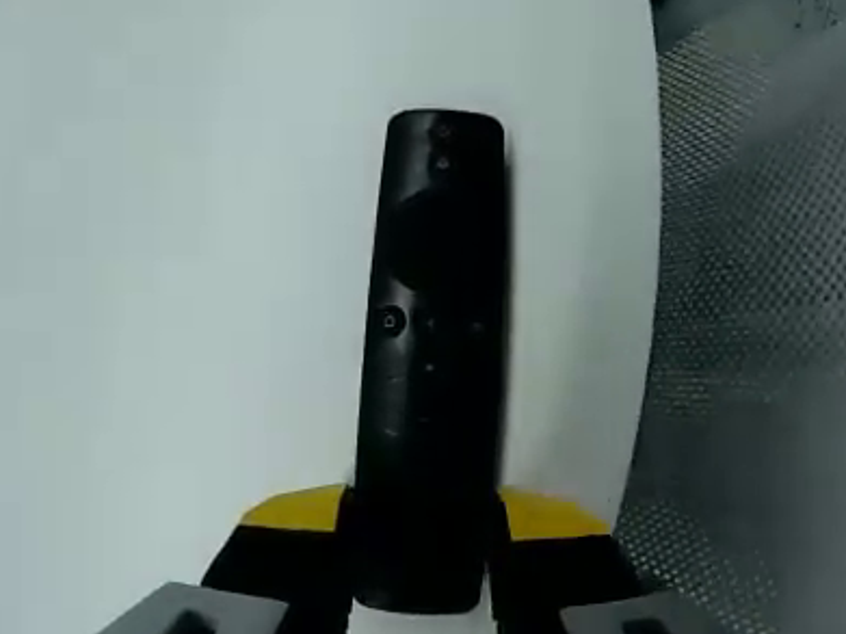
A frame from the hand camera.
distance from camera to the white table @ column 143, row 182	0.15 metres
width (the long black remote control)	0.04 metres
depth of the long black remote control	0.11 metres
